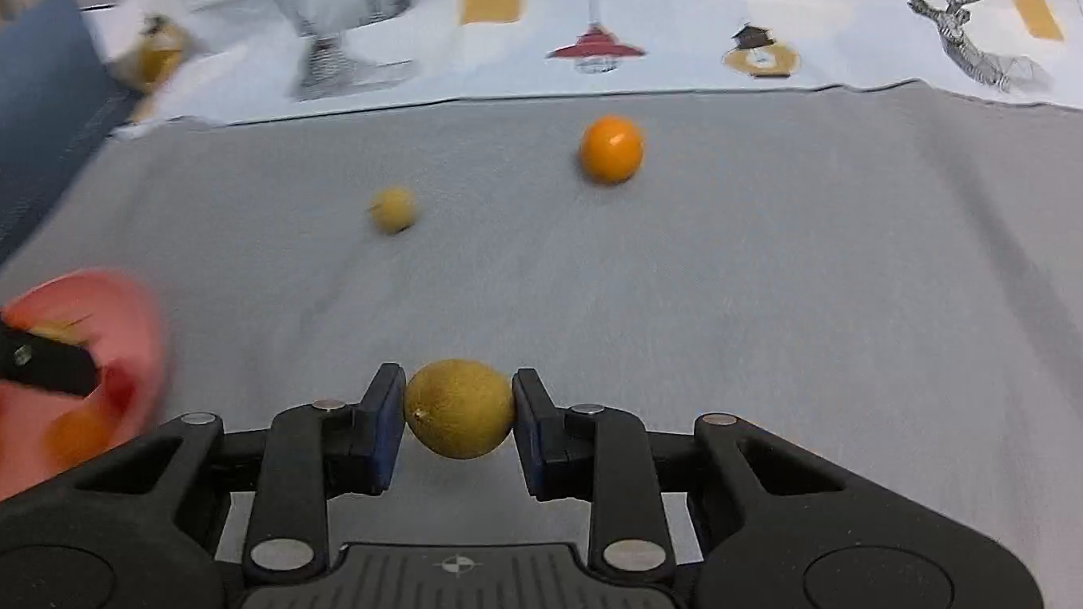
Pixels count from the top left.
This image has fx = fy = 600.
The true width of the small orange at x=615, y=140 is 3.8 cm.
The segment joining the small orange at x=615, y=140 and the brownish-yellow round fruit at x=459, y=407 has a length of 25.0 cm.
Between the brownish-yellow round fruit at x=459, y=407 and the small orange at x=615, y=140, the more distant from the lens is the small orange.
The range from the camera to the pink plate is 31.9 cm.
